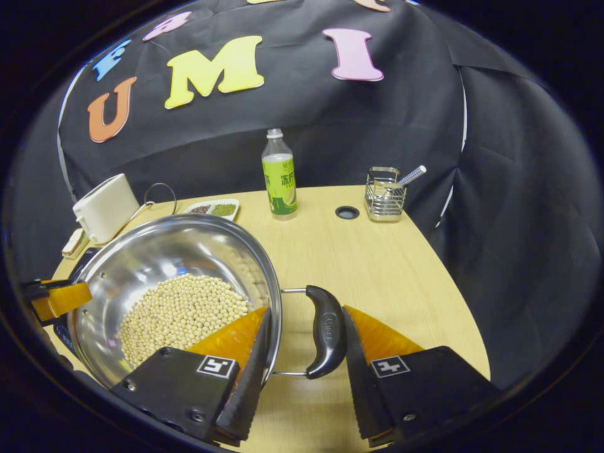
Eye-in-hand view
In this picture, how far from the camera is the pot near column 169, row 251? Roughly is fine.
0.22 m
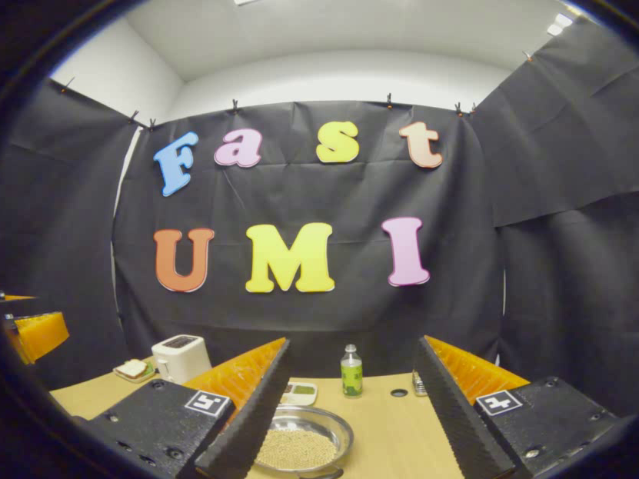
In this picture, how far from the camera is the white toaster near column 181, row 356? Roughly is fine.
0.59 m
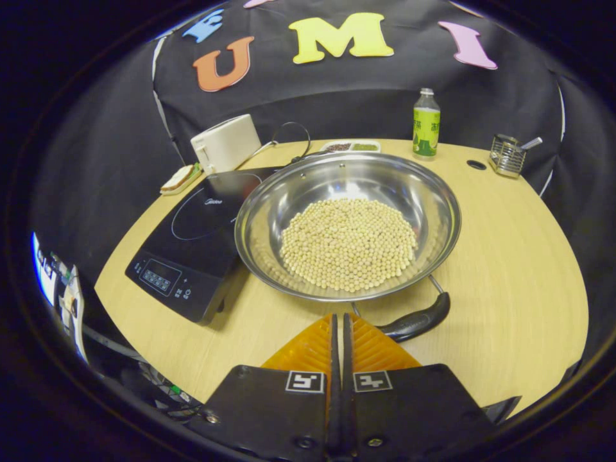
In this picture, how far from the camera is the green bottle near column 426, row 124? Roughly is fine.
0.35 m
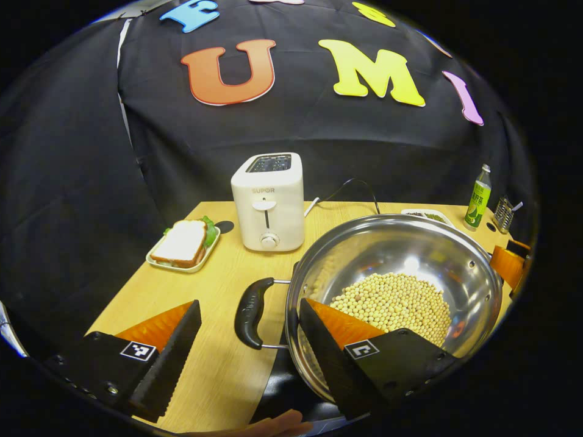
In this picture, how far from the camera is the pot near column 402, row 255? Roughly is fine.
0.24 m
